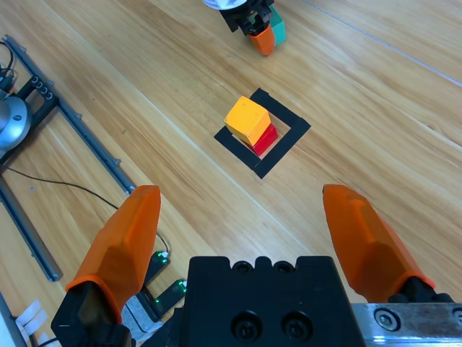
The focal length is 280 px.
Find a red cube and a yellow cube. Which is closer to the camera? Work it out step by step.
Red cube: at (268, 137), depth ≈ 38.3 cm
Yellow cube: at (247, 121), depth ≈ 33.9 cm
Comparison: 33.9 < 38.3
Answer: yellow cube
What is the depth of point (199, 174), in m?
0.429
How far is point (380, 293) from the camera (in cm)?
10.1
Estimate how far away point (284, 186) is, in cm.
38.9
